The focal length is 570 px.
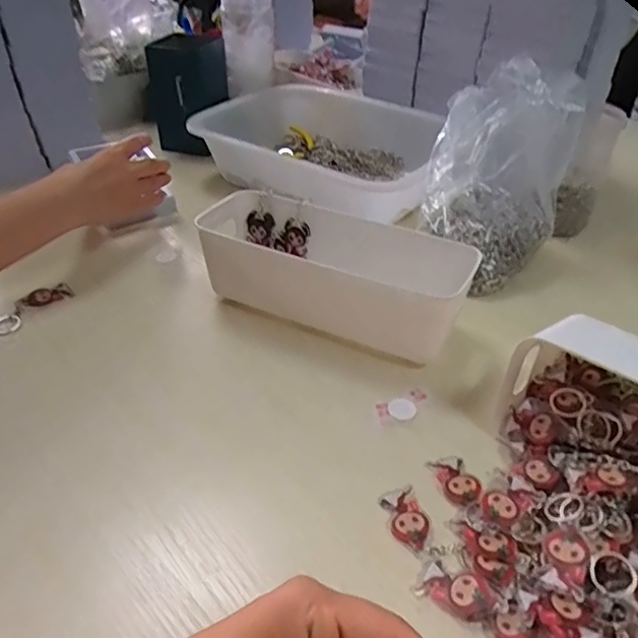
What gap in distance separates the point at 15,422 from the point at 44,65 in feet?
1.728

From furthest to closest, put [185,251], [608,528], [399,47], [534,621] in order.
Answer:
1. [399,47]
2. [185,251]
3. [608,528]
4. [534,621]

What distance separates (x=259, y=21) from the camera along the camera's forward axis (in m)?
0.802

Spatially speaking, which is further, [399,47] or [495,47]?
[399,47]

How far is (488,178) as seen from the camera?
60.8 centimetres

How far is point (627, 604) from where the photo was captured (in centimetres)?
32.5

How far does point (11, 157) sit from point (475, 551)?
0.908 m

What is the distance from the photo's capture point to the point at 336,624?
8.61 inches

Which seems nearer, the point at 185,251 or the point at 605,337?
the point at 605,337

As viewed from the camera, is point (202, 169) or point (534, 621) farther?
point (202, 169)

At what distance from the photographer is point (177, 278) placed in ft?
1.997

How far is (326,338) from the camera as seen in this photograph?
21.18 inches

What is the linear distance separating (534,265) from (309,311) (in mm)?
272

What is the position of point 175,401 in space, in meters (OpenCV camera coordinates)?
(-0.138, 0.079, 0.547)

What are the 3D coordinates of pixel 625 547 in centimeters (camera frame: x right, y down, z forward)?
(18.6, 13.9, 34.7)

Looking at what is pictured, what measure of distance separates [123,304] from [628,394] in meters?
0.471

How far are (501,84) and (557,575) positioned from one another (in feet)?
1.515

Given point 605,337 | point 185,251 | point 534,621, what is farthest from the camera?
point 185,251

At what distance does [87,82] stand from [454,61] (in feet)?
1.761

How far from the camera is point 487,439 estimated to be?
0.436 meters

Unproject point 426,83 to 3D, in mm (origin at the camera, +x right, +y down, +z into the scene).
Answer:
(143, -315, 763)

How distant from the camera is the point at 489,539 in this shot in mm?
362

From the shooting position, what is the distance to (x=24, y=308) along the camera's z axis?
0.555 meters
